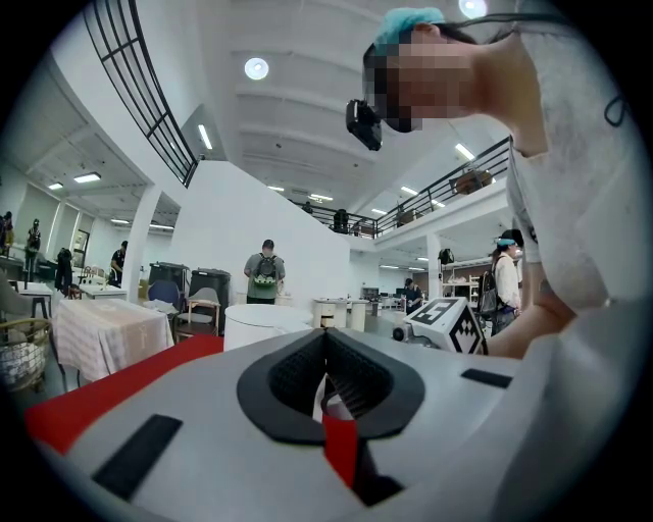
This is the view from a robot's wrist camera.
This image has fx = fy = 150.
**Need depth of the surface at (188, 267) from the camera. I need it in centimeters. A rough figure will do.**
220 centimeters

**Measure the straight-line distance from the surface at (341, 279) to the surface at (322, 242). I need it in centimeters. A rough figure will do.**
92 centimeters

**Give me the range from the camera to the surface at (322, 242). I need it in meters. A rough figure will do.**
3.30 meters

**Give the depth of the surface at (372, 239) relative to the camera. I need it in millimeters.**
5730 millimeters

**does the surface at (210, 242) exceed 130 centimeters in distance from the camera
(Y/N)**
Y

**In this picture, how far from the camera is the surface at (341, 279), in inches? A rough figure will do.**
130 inches

